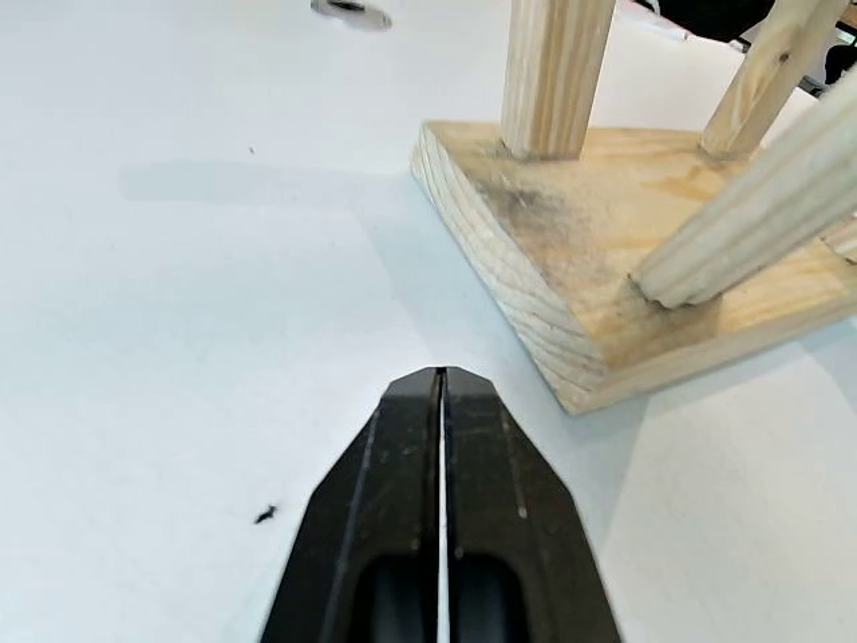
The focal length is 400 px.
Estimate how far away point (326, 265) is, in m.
0.145
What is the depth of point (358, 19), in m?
0.315
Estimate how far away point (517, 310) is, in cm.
14.3
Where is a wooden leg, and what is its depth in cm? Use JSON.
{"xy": [557, 36], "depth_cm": 14.7}
